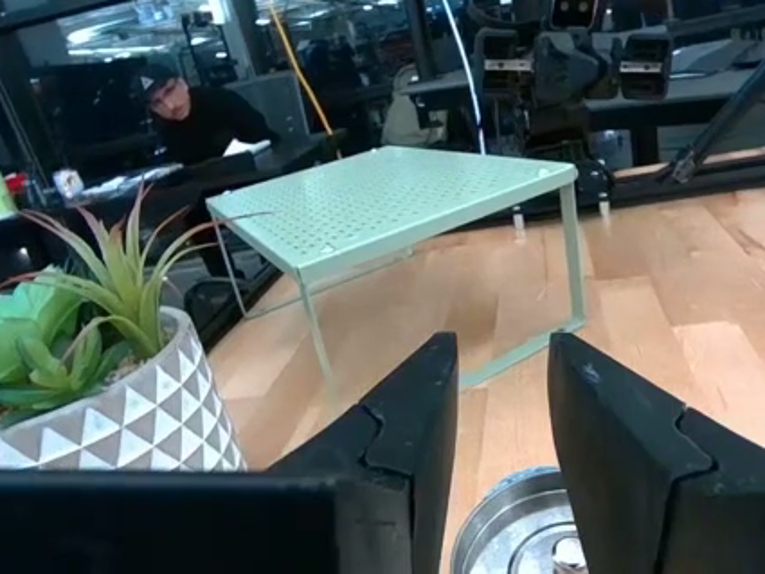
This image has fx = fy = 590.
you're the gripper. is the perforated slab less than 20 cm from your fingertips?
Options: No | Yes

No

